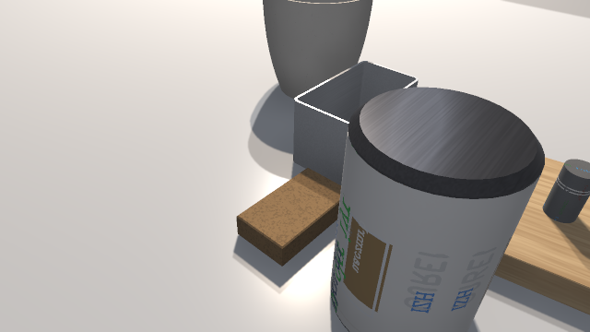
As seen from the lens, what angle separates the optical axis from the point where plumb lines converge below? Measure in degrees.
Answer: Around 53 deg.
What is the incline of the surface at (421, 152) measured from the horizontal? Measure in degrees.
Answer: Around 0 deg.
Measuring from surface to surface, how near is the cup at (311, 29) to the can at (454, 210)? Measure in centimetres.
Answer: Around 16.8 cm.
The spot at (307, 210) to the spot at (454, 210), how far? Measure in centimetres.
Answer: Around 12.8 cm.
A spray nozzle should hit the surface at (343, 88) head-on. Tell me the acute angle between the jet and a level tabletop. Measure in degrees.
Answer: Around 0 deg.
